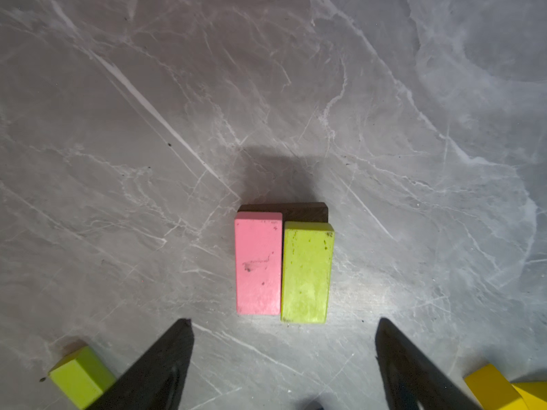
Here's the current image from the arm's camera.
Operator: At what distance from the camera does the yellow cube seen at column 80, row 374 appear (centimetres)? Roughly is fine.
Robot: 20 centimetres.
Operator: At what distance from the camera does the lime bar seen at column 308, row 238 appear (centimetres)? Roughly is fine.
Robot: 14 centimetres.
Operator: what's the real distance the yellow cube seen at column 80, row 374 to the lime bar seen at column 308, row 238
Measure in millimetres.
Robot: 230 millimetres.
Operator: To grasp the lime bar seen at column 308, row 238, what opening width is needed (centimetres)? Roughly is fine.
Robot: 3 centimetres.
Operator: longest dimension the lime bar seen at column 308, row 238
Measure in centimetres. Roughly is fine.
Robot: 6 centimetres.
